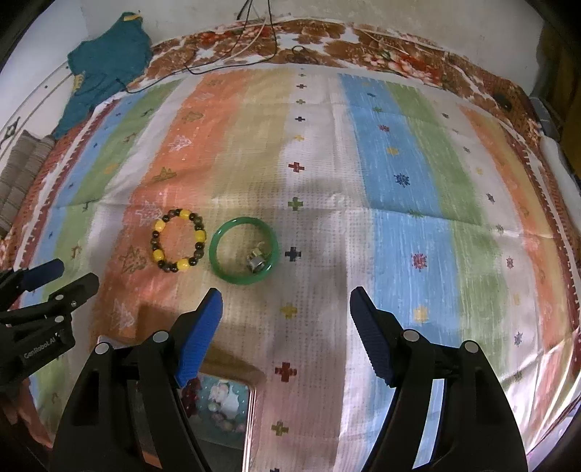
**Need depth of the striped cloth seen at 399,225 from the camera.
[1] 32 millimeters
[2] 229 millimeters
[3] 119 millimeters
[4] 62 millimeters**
2

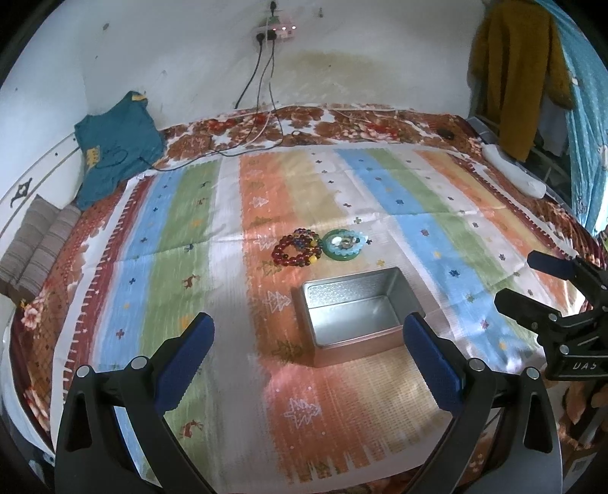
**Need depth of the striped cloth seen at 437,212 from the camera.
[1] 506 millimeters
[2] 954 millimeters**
1

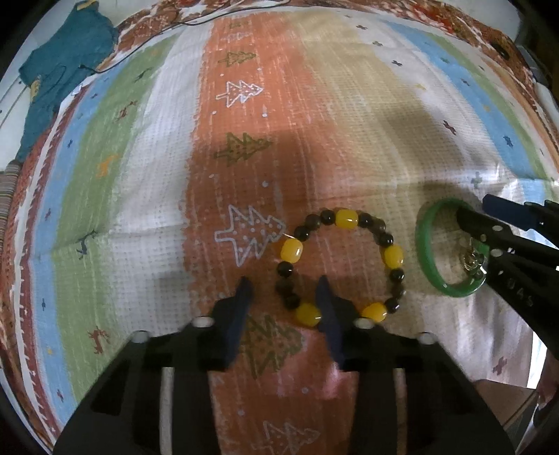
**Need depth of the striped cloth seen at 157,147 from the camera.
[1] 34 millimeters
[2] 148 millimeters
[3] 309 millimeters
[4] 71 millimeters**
2

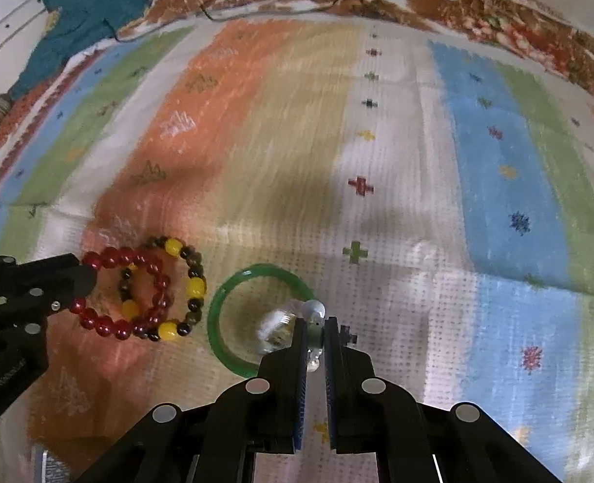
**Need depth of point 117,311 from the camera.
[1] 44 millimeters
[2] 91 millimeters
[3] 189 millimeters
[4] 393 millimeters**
3

